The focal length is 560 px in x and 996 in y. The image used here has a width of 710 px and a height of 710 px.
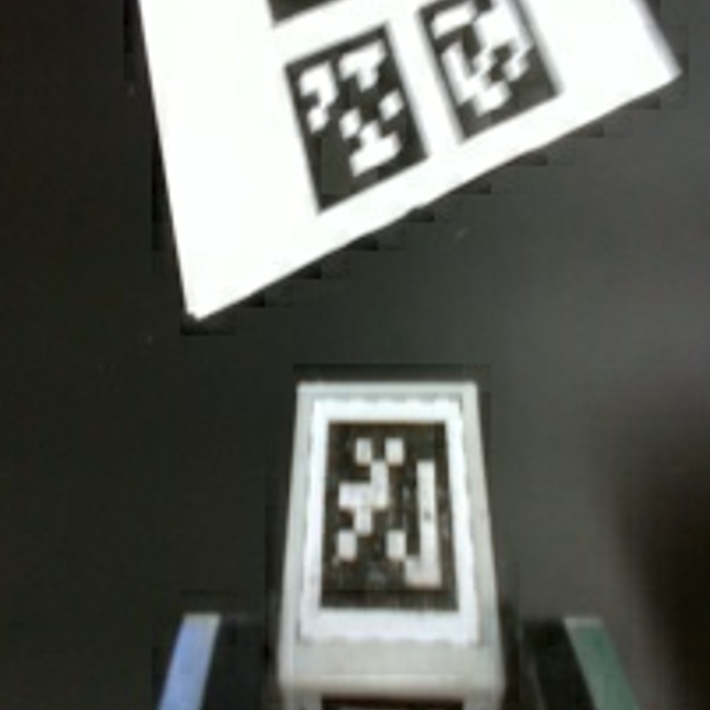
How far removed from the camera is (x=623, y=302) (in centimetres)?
20.7

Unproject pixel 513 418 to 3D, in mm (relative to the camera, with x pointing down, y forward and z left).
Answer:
(12, 191, -55)

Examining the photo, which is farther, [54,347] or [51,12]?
[51,12]

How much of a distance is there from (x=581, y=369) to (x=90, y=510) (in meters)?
0.167

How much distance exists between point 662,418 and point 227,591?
0.491ft

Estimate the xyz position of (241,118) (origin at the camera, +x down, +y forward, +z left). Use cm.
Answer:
(-5.4, 22.8, 4.6)

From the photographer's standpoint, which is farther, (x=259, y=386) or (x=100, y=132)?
(x=100, y=132)

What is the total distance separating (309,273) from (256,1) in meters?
0.087

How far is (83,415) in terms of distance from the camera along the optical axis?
18.7cm

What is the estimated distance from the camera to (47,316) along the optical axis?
7.80 inches

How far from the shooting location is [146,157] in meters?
0.220

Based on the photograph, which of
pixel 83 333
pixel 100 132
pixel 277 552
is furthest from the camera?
pixel 100 132

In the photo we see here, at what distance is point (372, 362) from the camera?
0.644ft

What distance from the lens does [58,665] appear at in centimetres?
16.3

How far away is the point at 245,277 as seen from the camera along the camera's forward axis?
205mm

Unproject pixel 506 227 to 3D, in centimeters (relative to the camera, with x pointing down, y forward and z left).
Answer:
(-2.8, 21.5, -5.9)

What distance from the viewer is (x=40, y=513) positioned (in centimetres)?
17.7

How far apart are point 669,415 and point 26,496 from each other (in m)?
0.214

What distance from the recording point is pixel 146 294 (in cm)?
20.2

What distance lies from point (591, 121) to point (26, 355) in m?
0.222

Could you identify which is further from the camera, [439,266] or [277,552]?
[439,266]

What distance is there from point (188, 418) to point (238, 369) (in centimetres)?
1.9

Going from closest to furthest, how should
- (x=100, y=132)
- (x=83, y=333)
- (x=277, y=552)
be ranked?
(x=277, y=552)
(x=83, y=333)
(x=100, y=132)
